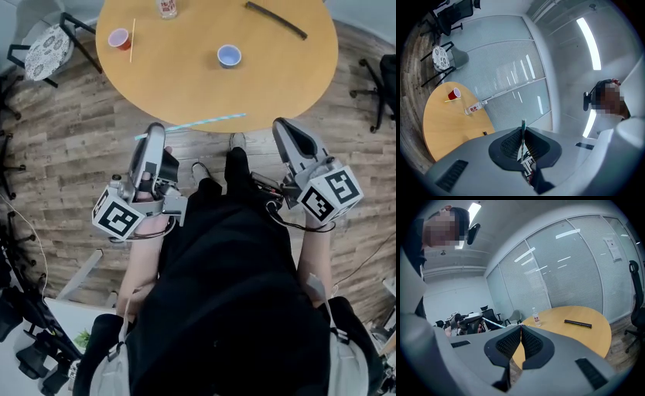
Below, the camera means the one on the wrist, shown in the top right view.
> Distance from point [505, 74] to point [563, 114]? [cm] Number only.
275.3
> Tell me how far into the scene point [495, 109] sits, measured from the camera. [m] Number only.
1.131
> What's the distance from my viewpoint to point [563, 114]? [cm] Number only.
225.5
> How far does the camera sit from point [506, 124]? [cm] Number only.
129.0
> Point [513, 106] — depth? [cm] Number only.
128.6
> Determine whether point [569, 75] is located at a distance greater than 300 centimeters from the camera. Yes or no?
No.
